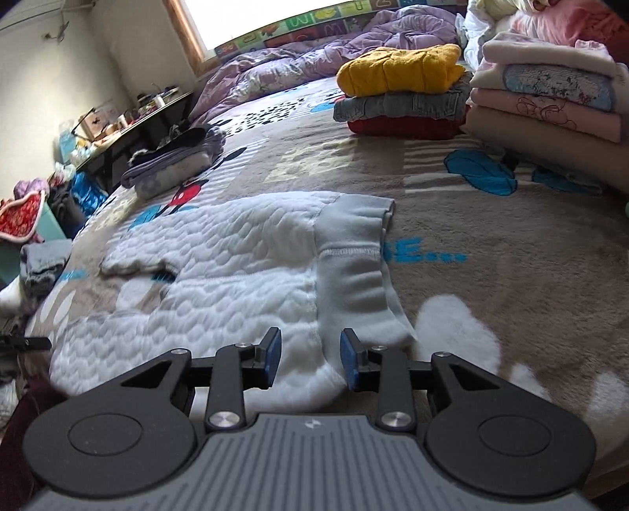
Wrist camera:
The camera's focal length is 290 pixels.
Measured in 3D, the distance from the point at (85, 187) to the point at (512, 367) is sixty-nine inches.
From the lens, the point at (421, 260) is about nine inches away.
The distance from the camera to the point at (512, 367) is six inches.
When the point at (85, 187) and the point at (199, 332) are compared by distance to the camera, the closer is the point at (199, 332).
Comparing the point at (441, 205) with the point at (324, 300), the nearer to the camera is the point at (324, 300).
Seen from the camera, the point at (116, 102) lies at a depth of sixty-six inches.
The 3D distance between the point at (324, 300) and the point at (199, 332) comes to five inches.
